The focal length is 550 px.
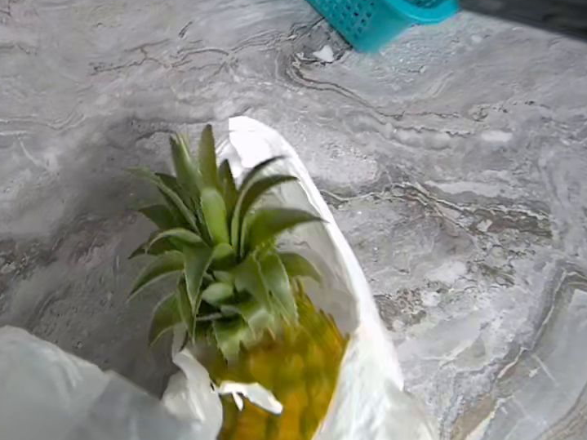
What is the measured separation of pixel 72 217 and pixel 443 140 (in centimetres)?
36.0

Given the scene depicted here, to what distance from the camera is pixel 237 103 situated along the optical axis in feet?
1.688

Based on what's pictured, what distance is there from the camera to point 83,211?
0.427 m

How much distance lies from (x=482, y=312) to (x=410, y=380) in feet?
0.296

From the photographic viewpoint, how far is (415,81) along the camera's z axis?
0.598 m

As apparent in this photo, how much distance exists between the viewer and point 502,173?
0.593 meters

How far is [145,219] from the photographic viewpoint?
0.445m

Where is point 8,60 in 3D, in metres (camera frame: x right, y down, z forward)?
(-0.257, -0.134, 0.442)

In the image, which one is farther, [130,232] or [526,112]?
[526,112]

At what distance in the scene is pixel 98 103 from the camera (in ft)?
1.515

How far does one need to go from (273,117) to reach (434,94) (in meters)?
0.175

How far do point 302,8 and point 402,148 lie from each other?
16.9 centimetres

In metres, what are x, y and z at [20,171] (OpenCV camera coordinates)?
(-0.226, -0.035, 0.417)

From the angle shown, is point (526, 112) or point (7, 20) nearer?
point (7, 20)

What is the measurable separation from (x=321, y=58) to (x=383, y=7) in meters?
0.082

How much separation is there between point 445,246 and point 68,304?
328 millimetres

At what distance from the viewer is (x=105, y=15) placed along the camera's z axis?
19.45 inches

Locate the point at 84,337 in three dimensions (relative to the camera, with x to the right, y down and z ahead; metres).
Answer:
(-0.156, 0.083, 0.400)

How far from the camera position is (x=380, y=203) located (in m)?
0.532

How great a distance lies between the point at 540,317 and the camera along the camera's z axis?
0.553 m
